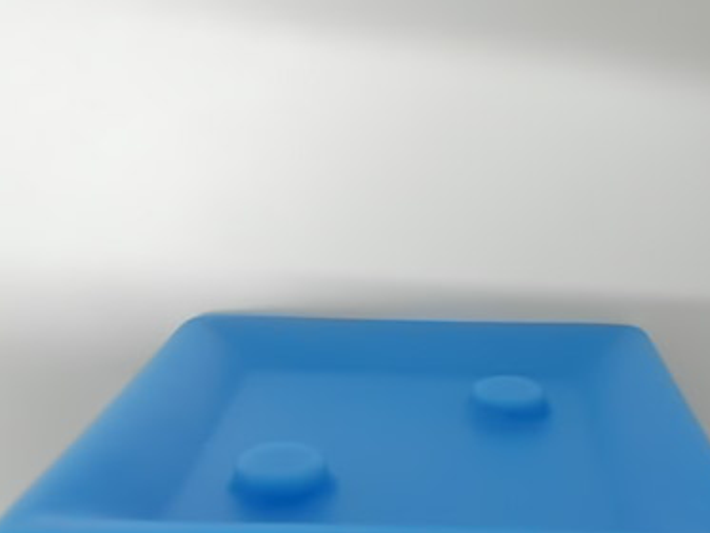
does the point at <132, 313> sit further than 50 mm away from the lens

Yes.

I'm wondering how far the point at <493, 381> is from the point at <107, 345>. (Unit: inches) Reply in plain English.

The actual distance between the point at <107, 345> and the point at <493, 381> is close to 1.8 in.

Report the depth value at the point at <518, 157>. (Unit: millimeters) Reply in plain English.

The estimated depth of the point at <518, 157> from the camera is 106 mm.

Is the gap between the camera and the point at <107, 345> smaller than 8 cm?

No.

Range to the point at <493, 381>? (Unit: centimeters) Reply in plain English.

The point at <493, 381> has a depth from the camera of 9.9 cm.

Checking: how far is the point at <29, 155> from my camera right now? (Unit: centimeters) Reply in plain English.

The point at <29, 155> has a depth from the camera of 11.2 cm.

